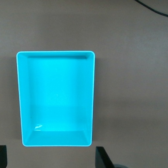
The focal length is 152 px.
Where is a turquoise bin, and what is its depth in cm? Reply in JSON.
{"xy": [55, 97], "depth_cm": 57.0}
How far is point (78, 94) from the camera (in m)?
0.566
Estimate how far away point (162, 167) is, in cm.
62.1
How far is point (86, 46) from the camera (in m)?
0.534
